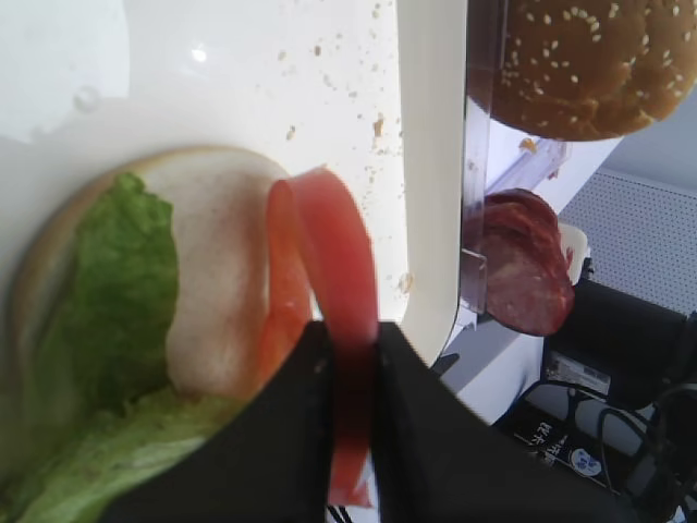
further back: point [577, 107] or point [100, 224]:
Point [577, 107]
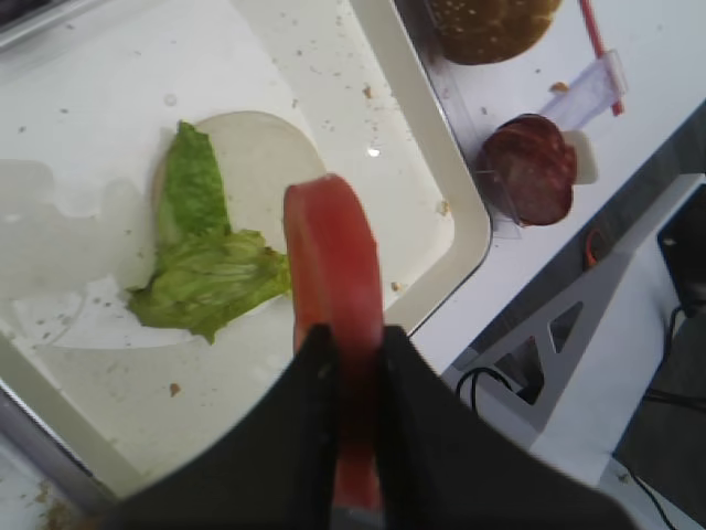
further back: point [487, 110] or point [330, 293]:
Point [487, 110]
